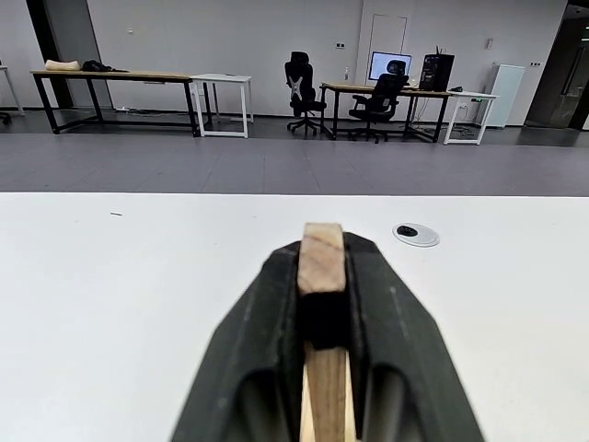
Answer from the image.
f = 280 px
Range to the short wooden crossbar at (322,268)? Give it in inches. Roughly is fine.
3 in
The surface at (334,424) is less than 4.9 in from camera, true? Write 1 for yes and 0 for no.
1
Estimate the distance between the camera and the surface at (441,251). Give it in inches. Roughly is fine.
12 in
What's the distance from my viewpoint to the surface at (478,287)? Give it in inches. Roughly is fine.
10 in
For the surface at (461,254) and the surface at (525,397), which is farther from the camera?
The surface at (461,254)
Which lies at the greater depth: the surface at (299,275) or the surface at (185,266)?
The surface at (185,266)
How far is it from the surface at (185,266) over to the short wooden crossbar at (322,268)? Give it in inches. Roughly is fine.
9 in
